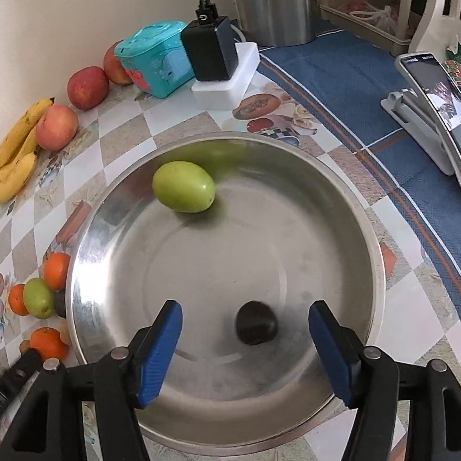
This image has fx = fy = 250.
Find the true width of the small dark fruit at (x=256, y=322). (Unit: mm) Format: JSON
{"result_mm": 26}

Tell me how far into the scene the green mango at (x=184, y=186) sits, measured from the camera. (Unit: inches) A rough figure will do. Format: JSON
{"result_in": 7}

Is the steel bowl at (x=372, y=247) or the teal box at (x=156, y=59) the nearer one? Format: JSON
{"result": "steel bowl"}

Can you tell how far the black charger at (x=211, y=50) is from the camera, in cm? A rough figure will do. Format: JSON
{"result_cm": 17}

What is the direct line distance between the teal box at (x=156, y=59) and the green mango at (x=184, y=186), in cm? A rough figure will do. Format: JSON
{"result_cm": 18}

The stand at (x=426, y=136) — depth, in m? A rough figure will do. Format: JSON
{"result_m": 0.18}

